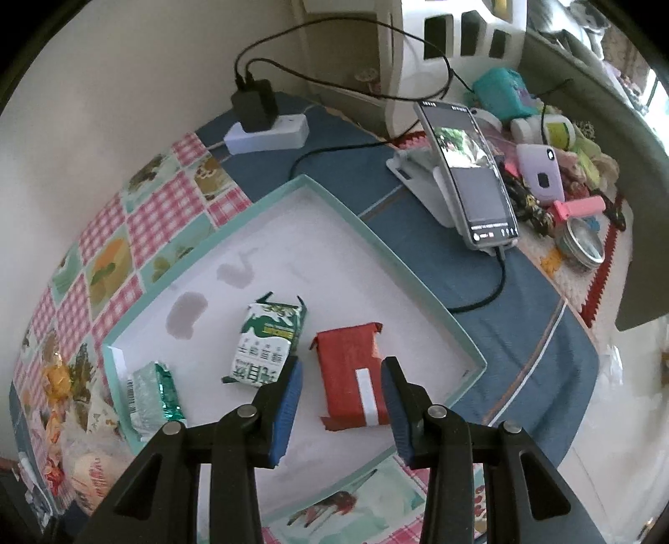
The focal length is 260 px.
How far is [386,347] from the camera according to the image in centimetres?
19.3

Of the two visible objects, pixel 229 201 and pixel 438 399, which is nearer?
pixel 438 399

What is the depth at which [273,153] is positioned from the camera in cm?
30.0

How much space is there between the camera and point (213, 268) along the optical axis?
23.7 centimetres

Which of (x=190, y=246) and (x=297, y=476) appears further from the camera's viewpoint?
(x=190, y=246)

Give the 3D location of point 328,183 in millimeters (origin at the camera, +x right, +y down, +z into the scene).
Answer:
(-11, -124, 268)

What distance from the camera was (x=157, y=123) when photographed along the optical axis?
0.296m

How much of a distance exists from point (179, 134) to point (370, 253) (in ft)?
1.442

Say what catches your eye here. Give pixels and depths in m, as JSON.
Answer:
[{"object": "red wrapped packet", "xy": [349, 376], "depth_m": 0.164}, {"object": "stand", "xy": [417, 183], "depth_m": 0.250}, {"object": "white power strip", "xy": [268, 135], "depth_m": 0.280}, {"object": "silvery green packet", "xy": [152, 395], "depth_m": 0.168}, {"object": "green-and-white packet", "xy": [267, 343], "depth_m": 0.178}]

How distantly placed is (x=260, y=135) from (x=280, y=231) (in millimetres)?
159

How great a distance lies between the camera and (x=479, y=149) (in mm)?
203

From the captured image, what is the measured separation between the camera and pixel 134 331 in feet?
0.710

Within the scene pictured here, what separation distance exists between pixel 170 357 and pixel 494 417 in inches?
11.71

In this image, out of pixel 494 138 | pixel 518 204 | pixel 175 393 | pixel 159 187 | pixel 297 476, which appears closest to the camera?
pixel 297 476

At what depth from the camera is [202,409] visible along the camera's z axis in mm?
188

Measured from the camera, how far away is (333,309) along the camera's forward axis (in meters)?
0.209

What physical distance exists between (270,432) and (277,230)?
20.9cm

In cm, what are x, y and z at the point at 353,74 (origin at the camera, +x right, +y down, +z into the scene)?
(3.2, -47.7, 40.6)
